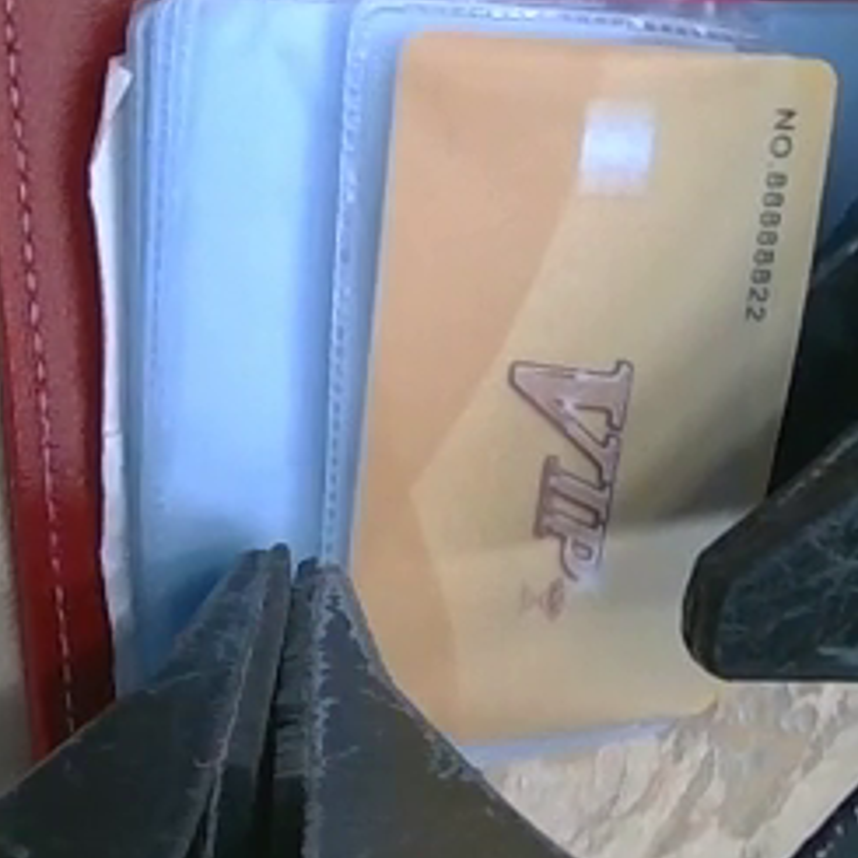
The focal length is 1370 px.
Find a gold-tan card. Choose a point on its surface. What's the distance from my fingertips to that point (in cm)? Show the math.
Where the fingertips would meet: at (286, 591), depth ≈ 14.8 cm
Gold-tan card: at (600, 204), depth ≈ 14.9 cm
Forward = object depth - fingertip depth = 14.9 - 14.8 = 0.1 cm
Right of the fingertips ≈ 3.4 cm
Down from the fingertips ≈ -4.2 cm
Distance = √(forward² + right² + down²) = √(0.1² + 3.4² + (-4.2)²) = 5.4 cm
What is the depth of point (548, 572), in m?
0.161
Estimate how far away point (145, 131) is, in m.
0.133
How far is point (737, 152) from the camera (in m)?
0.151
